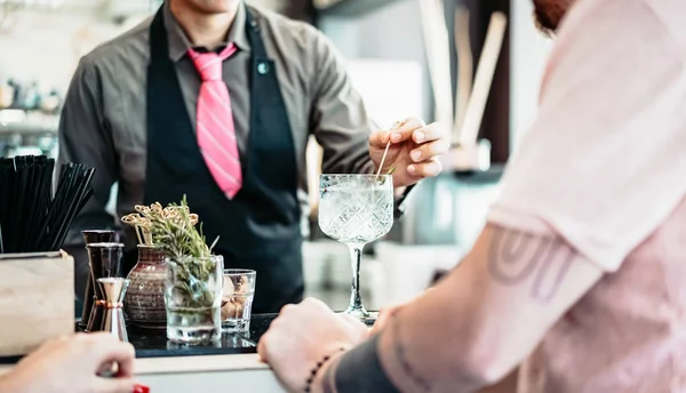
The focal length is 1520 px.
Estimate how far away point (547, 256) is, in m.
1.88
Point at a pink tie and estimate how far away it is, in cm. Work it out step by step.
Pixel: (217, 121)
Edges: (207, 53), (229, 198)
Size in pixels = √((229 - 207)² + (198 - 53)²) = 147 px
True size ≈ 30.4 cm
Distance from the camera = focal length × true size / size in pixels = 1520 × 30.4 / 147 = 314.3 cm
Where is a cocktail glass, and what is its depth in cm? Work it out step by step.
Pixel: (356, 219)
Edges: (355, 175), (358, 318)
Size in pixels = √((358 - 355)² + (318 - 175)²) = 143 px
True size ≈ 23.7 cm
Distance from the camera = focal length × true size / size in pixels = 1520 × 23.7 / 143 = 251.9 cm
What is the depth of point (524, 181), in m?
1.89
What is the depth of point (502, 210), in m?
1.90
